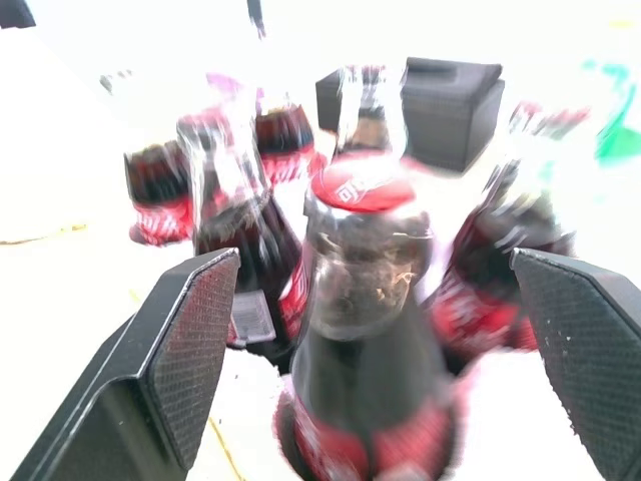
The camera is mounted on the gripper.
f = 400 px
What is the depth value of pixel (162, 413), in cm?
about 6.1 cm
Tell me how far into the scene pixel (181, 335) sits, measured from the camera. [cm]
about 6.7 cm
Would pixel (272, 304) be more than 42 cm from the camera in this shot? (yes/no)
no
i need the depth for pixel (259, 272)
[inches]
about 6.7 in
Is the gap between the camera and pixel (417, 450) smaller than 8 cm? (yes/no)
no
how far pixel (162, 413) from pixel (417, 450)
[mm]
about 90 mm
